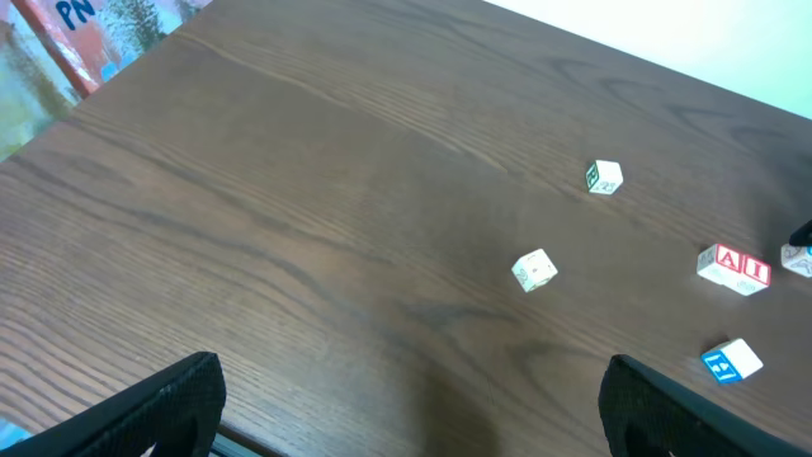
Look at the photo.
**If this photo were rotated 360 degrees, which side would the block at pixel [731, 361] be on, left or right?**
right

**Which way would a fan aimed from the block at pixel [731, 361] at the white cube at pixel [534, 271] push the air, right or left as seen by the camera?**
left

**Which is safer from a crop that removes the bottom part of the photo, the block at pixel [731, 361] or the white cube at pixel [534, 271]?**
the white cube

